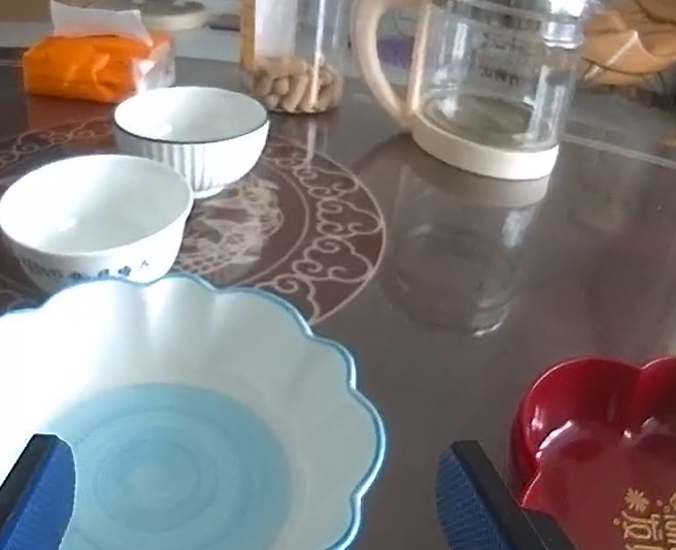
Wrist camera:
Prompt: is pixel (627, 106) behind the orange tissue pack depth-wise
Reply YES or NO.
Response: YES

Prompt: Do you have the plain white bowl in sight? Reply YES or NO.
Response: YES

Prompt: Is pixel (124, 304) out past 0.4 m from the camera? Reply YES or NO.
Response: NO

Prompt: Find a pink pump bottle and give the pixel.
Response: This photo doesn't show any pink pump bottle.

